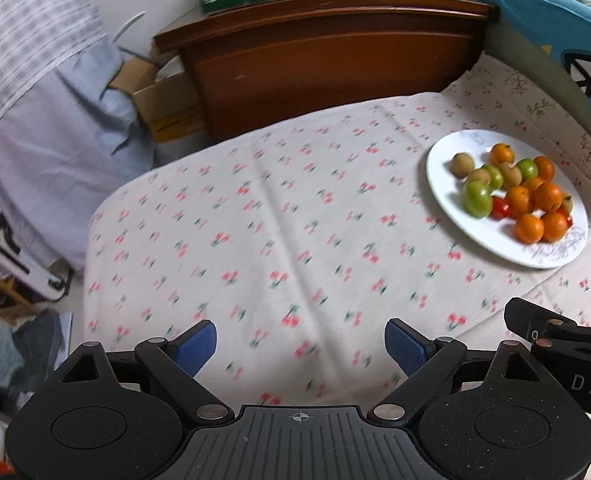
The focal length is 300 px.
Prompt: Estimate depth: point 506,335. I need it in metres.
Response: 0.188 m.

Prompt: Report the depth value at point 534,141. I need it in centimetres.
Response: 29.3 cm.

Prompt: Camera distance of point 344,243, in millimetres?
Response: 265 mm.

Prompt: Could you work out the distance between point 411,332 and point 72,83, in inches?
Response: 23.3 in.

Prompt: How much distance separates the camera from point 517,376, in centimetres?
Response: 6.9 cm.

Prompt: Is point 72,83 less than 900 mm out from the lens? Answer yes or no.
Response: Yes.

